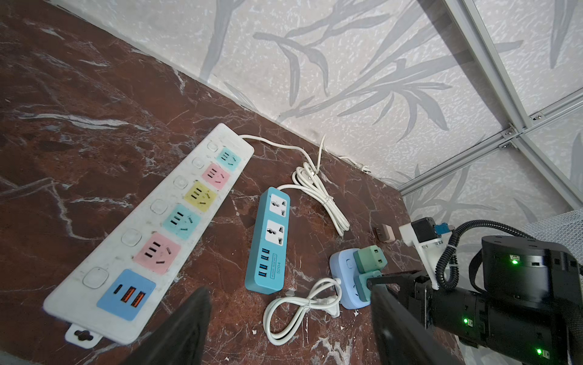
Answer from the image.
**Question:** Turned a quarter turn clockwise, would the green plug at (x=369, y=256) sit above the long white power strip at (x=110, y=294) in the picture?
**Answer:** no

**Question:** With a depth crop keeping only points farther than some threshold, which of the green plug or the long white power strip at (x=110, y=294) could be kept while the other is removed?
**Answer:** the green plug

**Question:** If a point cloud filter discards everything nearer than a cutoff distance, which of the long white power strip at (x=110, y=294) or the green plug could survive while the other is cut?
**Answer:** the green plug

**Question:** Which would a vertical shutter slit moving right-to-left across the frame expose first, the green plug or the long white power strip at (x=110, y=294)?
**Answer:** the green plug

